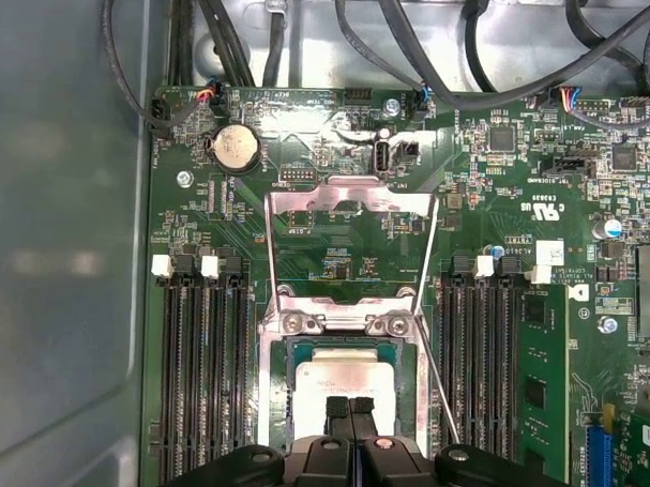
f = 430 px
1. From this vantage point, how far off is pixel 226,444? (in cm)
18.5 cm
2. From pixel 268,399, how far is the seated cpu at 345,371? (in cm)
3.7 cm
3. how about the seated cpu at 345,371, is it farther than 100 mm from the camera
yes
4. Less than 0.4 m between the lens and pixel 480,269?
yes
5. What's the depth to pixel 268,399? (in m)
0.187 m
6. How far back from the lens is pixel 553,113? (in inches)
7.8 in
